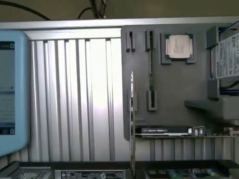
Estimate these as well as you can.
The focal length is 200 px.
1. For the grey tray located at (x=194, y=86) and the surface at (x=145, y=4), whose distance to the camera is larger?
surface at (x=145, y=4)
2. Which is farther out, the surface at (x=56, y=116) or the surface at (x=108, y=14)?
surface at (x=108, y=14)
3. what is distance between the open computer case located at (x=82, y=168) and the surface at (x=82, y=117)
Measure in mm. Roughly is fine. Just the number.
94
